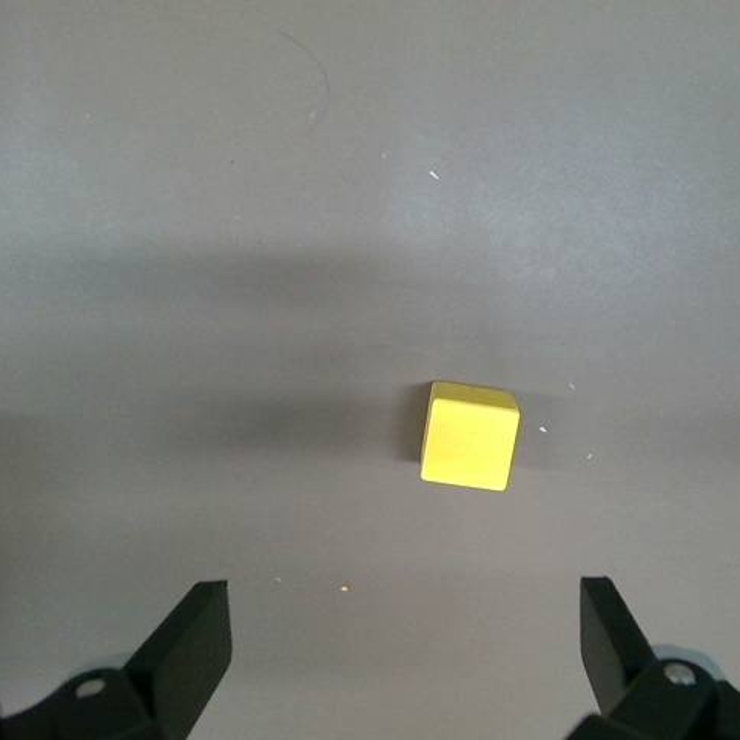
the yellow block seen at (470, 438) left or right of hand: right
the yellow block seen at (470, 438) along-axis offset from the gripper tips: 0.17 m
